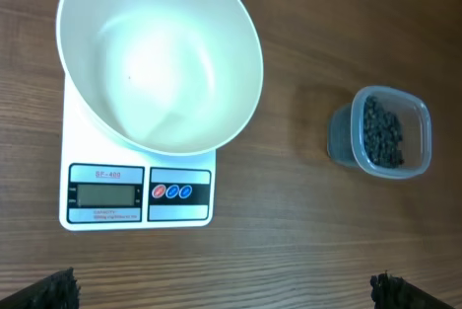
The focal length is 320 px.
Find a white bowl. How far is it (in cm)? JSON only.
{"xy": [161, 57], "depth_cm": 31.1}
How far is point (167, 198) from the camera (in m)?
0.331
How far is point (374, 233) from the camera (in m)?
0.516
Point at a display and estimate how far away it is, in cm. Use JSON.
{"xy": [98, 195], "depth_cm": 29.8}
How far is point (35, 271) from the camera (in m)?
0.288
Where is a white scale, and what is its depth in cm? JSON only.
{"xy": [130, 188], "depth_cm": 31.2}
